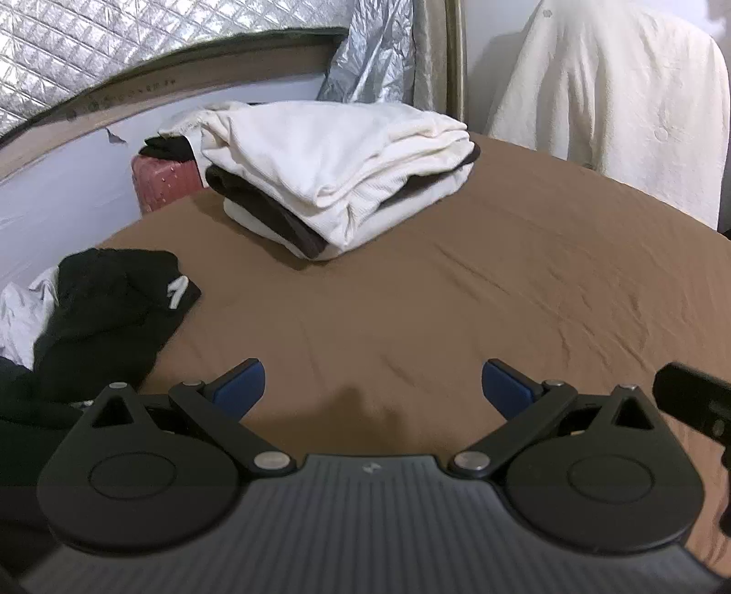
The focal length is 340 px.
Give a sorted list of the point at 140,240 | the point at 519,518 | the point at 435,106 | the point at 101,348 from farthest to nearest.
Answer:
the point at 435,106 → the point at 140,240 → the point at 101,348 → the point at 519,518

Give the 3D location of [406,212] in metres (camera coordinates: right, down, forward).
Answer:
(0.050, -0.114, 0.464)

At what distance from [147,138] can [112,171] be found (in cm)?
13.1

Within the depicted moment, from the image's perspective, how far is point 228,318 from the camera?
33.7 cm

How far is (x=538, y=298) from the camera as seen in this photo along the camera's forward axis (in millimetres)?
349

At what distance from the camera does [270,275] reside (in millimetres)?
389

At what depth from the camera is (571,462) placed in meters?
0.056

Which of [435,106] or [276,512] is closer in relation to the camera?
[276,512]

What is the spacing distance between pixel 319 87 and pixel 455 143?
2.758 feet

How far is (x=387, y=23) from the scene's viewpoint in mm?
951

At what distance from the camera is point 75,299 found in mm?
243

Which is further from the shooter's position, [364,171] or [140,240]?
[140,240]

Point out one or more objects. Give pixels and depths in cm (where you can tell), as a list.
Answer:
- pale grey-white cloth [23,311]
- red speckled box [160,182]: 56.0 cm

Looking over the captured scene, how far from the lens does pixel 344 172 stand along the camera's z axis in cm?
32.0

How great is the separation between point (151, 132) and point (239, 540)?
3.262 ft

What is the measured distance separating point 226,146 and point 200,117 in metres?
0.393

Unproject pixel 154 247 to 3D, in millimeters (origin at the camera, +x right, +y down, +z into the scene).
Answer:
(-326, -71, 442)

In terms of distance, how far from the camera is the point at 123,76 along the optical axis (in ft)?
1.801
